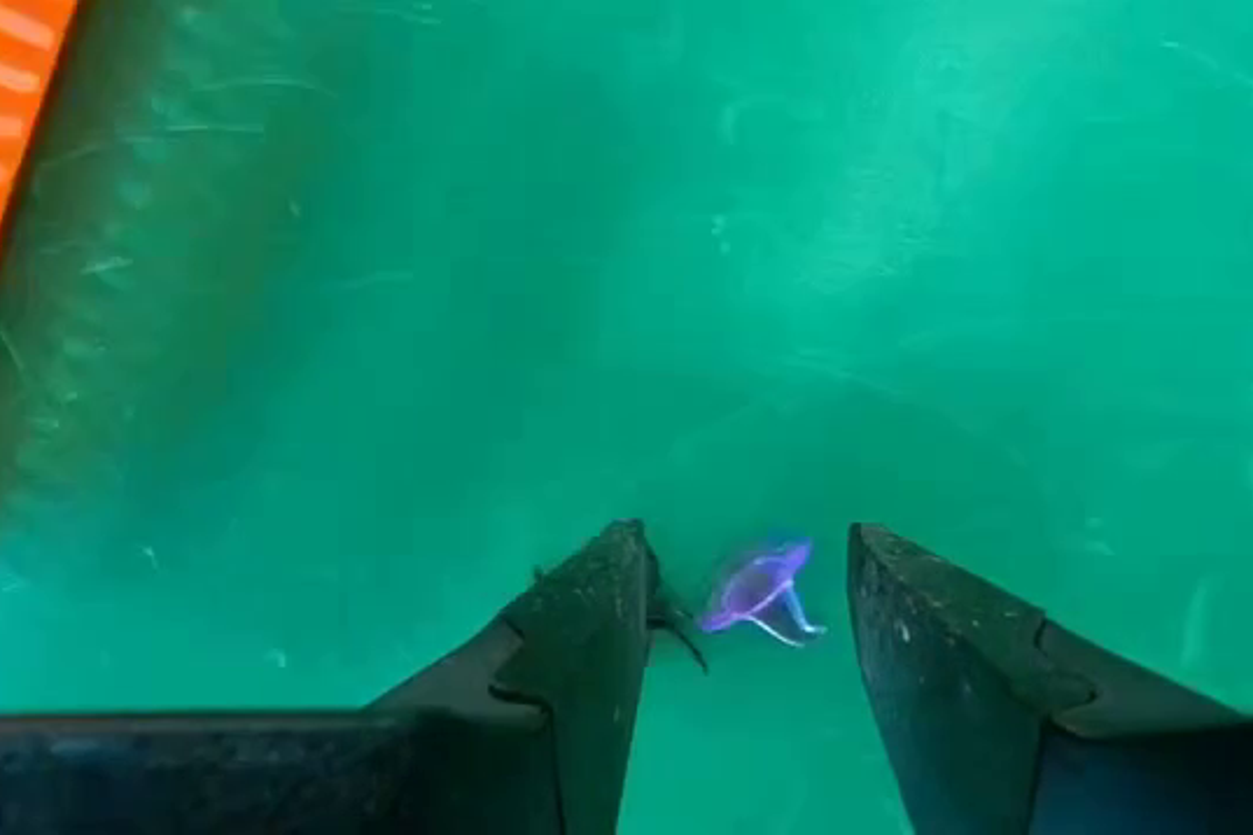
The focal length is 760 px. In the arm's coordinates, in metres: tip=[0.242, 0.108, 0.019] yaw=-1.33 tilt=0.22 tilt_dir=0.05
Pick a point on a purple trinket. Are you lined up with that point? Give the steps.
Purple trinket: pixel (759, 588)
Going straight down, the gripper lands at: (732, 510)
Gap right in the picture ~ 0.005 m
Gap up in the picture ~ -0.015 m
Picture right, in the arm's axes = (cos(yaw), sin(yaw)) = (cos(-1.33), sin(-1.33)) = (0.238, -0.971)
Picture up, in the arm's axes = (-sin(yaw), cos(yaw)) = (0.971, 0.238)
Move = gap right * picture right + gap up * picture up = 0.005 * (0.238, -0.971) + (-0.015) * (0.971, 0.238) = (-0.013, -0.008) m
New position = tip + move = (0.242, 0.108) + (-0.013, -0.008) = (0.229, 0.100) m
Distance to move = sqrt((-0.013)**2 + (-0.008)**2) = 0.015 m
Lined up (within 0.02 m)? 0.015 < 0.02, so yes
